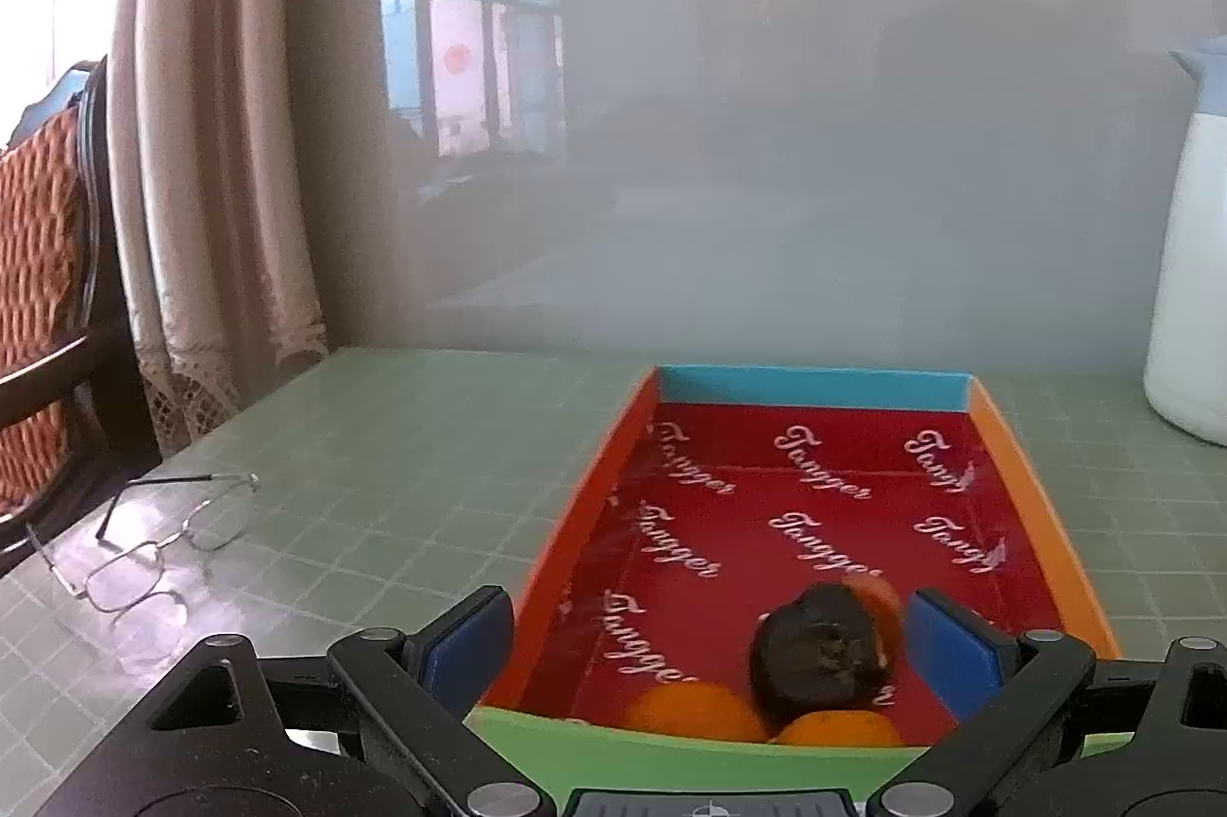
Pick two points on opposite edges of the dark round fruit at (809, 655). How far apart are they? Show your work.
Real span ≈ 4.3 cm
Edge pixels: (750, 676), (876, 633)
Span in pixels = √((876 - 750)² + (676 - 633)²) = 133 px
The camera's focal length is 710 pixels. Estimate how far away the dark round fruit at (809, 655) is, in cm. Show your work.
Distance from the camera = focal length · real span / span in pixels = 710 · 4.3 / 133 = 23.0 cm
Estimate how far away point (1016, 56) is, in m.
0.418
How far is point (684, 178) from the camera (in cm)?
51.8
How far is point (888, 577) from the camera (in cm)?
28.7
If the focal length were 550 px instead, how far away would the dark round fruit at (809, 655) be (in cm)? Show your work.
Distance from the camera = focal length · real span / span in pixels = 550 · 4.3 / 133 = 17.8 cm
